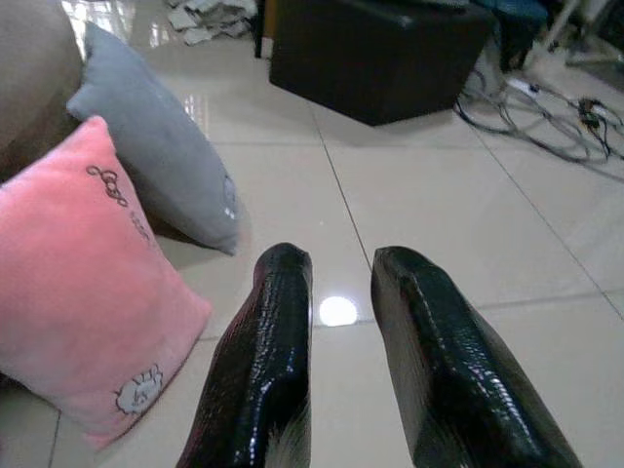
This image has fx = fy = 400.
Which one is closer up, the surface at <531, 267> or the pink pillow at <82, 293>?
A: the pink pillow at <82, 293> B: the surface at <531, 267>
A: the pink pillow at <82, 293>

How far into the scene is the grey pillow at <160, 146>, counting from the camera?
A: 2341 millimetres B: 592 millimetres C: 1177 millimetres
B: 592 millimetres

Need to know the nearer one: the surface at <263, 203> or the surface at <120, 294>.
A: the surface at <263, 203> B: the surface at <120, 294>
B: the surface at <120, 294>

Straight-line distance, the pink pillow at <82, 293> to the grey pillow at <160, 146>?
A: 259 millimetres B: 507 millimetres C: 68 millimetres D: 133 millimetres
A: 259 millimetres

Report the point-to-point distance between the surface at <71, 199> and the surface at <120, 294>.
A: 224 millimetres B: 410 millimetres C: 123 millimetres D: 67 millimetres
C: 123 millimetres

